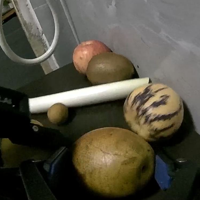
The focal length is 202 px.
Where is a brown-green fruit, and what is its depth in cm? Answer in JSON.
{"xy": [113, 161], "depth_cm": 11.1}
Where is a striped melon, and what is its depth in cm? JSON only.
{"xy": [153, 111], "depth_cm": 14.7}
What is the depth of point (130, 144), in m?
0.119
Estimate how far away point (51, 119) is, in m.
0.241
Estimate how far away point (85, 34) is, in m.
0.475
